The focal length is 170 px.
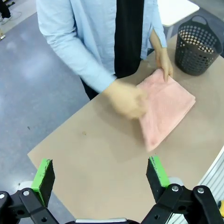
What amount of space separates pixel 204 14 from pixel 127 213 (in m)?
3.549

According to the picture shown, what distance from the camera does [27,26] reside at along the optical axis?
2.501m

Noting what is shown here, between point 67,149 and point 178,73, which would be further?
point 178,73

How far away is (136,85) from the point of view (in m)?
0.802

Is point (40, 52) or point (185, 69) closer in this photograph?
point (185, 69)

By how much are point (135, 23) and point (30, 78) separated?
5.794 feet

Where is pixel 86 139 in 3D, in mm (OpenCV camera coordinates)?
(-105, 116, 692)

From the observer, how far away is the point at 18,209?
0.268 ft

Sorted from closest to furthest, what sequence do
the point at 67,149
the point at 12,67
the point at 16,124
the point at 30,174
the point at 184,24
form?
1. the point at 67,149
2. the point at 184,24
3. the point at 30,174
4. the point at 16,124
5. the point at 12,67

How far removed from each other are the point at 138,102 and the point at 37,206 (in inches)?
20.48

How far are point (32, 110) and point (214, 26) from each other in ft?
10.708

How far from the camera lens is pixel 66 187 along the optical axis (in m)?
0.607

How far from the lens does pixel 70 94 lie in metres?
1.834

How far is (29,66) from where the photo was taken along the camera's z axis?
205.3 cm

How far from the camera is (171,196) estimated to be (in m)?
0.089

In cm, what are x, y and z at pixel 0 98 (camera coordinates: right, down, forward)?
(-143.1, -18.5, 184.9)

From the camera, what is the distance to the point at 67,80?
75.31 inches

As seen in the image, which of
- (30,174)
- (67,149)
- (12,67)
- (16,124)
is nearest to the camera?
(67,149)

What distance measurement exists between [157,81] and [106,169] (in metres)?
0.462

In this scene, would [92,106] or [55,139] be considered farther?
[92,106]

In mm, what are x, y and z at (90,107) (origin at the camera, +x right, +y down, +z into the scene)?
(-95, -18, 755)

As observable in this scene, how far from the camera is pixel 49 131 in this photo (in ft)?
5.416

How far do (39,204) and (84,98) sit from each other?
1.759m
